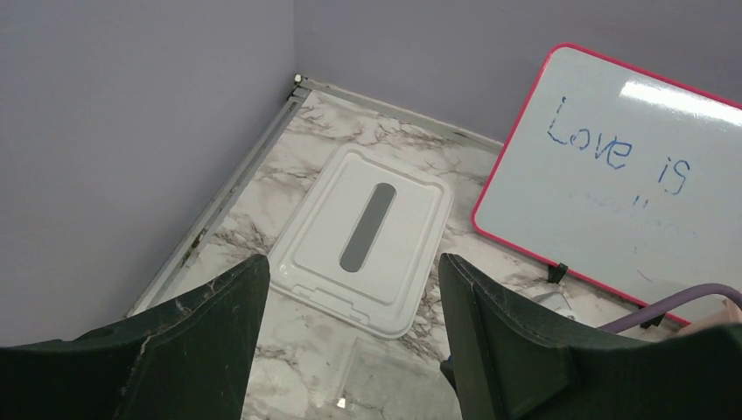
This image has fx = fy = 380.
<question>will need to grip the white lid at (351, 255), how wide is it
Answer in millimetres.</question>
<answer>About 213mm, judging by the image.</answer>
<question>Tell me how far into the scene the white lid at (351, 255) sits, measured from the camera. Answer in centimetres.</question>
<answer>Depth: 53.7cm.</answer>
